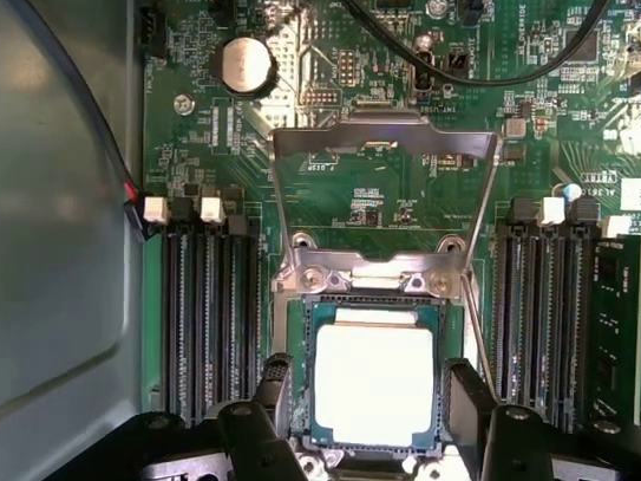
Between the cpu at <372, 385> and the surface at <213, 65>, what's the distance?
5.1 inches

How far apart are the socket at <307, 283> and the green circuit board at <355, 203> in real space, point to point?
1.3 inches

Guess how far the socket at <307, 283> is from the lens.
6.7 inches

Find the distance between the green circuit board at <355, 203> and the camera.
6.8 inches

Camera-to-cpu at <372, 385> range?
6.6 inches

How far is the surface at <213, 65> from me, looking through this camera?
6.7 inches

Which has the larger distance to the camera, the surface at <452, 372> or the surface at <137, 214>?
the surface at <137, 214>

